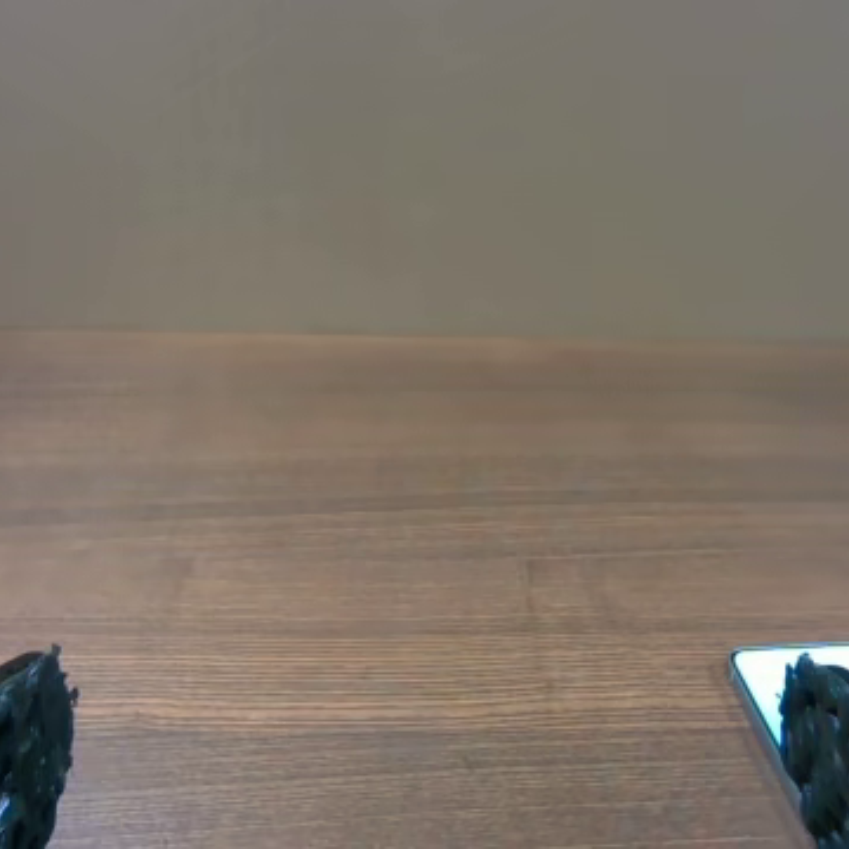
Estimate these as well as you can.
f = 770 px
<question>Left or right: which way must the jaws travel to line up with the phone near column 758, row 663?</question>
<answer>right</answer>
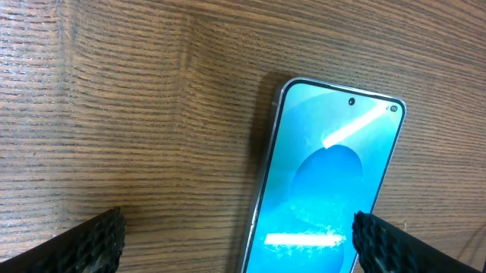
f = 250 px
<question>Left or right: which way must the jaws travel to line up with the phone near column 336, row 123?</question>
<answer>right</answer>
